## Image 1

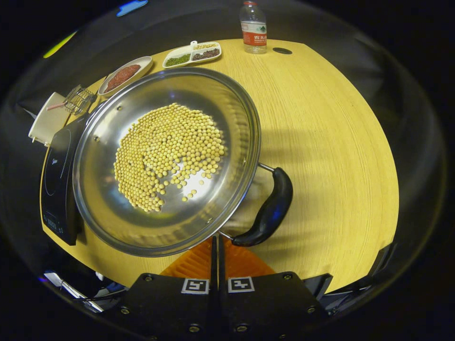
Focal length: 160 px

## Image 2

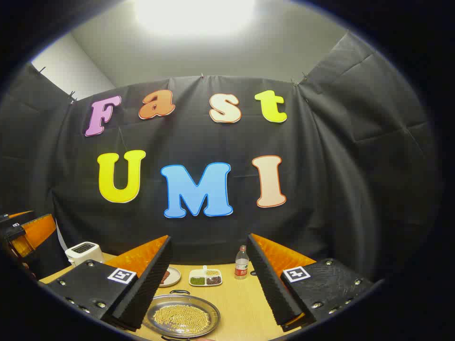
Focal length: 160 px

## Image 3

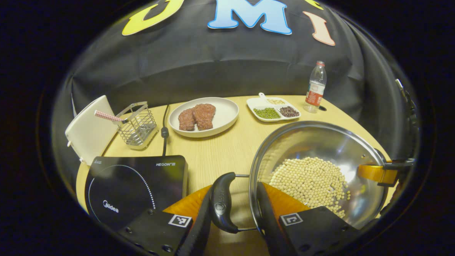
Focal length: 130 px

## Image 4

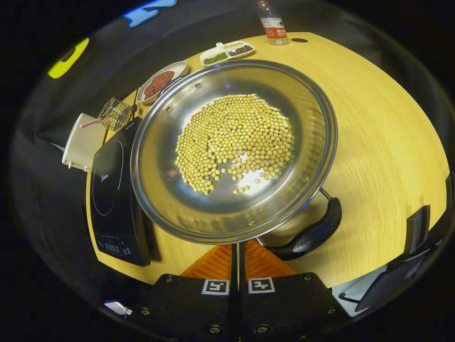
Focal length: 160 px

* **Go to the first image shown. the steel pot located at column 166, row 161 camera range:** 186 mm
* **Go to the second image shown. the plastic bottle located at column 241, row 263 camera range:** 552 mm
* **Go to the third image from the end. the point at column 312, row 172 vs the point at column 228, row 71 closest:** The point at column 312, row 172
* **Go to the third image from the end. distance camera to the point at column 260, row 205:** 751 mm
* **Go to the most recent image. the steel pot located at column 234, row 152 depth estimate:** 192 mm
